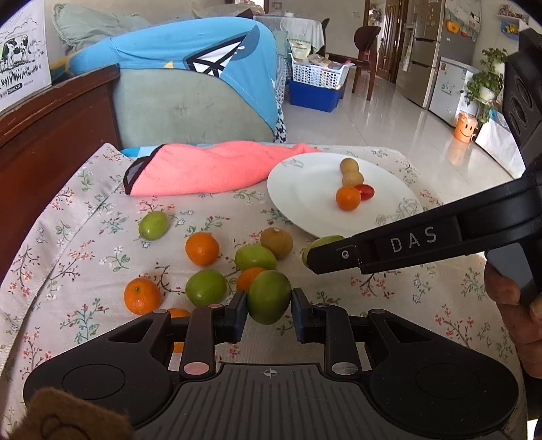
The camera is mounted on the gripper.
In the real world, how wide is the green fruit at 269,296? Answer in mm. The green fruit at 269,296 is approximately 24 millimeters in width.
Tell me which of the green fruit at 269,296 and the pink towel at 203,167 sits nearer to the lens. Between the green fruit at 269,296 and the pink towel at 203,167, the one that comes first in depth is the green fruit.
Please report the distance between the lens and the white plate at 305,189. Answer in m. The z-distance from the camera to the white plate at 305,189 is 0.324 meters.
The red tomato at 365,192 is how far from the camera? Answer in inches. From the viewpoint of this photo, the red tomato at 365,192 is 12.1 inches away.
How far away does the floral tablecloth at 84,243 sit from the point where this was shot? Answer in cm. The floral tablecloth at 84,243 sits 24.4 centimeters from the camera.
